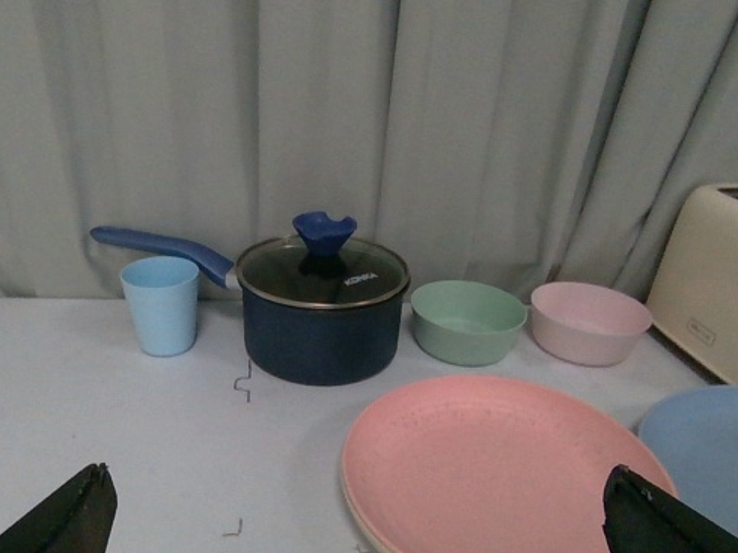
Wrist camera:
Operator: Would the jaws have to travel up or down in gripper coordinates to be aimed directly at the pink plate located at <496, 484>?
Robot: Move down.
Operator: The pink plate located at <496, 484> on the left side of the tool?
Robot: no
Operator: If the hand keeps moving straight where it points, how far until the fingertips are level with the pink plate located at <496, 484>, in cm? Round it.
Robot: 26 centimetres along the approach axis.
